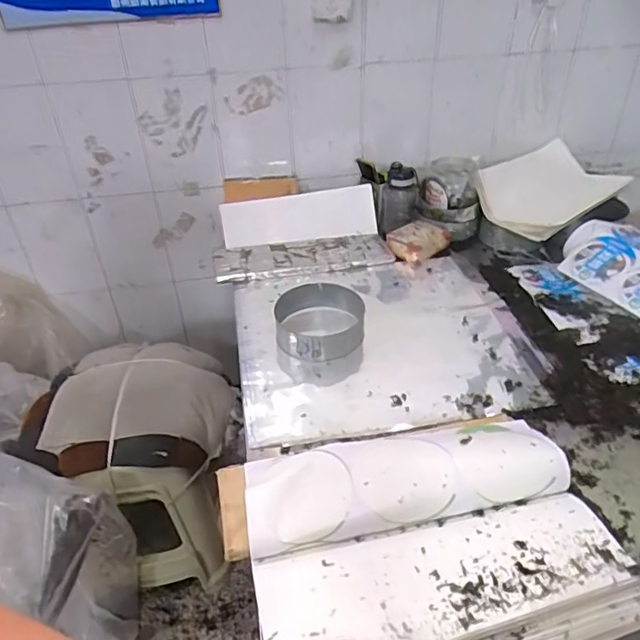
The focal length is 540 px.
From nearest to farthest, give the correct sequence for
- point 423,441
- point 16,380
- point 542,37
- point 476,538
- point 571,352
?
point 476,538
point 423,441
point 571,352
point 16,380
point 542,37

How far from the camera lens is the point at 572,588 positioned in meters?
0.697

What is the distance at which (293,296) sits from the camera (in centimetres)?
117.5

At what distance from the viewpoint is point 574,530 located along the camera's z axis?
30.19 inches

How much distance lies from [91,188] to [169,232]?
243 mm

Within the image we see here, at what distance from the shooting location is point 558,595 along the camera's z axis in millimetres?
692

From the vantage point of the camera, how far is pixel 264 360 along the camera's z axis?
3.709 feet

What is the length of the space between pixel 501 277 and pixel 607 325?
26.2 centimetres

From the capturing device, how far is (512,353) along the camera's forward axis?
1.128 m

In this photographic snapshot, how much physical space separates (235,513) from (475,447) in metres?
0.393

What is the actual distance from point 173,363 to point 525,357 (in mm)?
823

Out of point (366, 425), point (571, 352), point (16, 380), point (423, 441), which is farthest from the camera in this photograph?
point (16, 380)

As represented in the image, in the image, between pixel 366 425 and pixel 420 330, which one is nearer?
pixel 366 425

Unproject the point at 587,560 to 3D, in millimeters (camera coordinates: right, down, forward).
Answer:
(363, 327, 726)

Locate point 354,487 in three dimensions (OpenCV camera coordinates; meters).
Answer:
(0.052, 0.252, 0.803)

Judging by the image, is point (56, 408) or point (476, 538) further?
point (56, 408)

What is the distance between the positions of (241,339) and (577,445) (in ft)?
2.254

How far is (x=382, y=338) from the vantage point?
1167 millimetres

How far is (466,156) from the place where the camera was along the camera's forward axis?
5.333ft

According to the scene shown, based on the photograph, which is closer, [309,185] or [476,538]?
[476,538]

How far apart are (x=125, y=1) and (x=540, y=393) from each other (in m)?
1.269

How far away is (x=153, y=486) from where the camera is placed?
1.176 meters

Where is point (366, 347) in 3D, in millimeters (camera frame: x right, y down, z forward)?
(100, 58, 1142)
